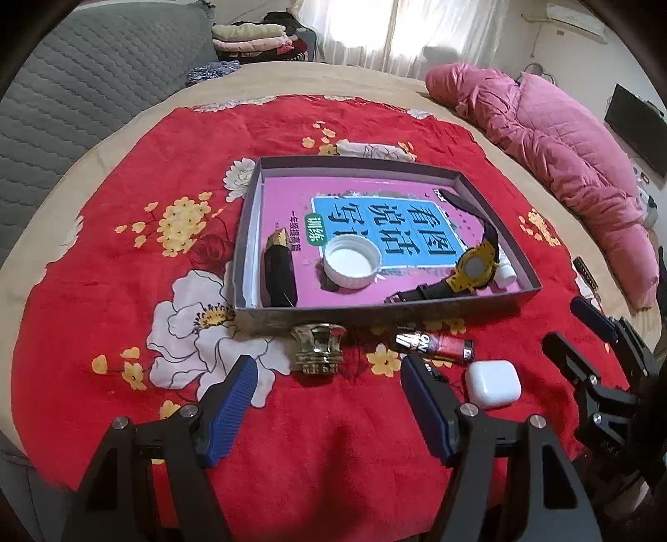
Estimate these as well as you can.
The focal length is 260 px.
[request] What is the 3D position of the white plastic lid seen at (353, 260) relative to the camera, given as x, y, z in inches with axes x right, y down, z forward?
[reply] (0.8, -1.1, 8.9)
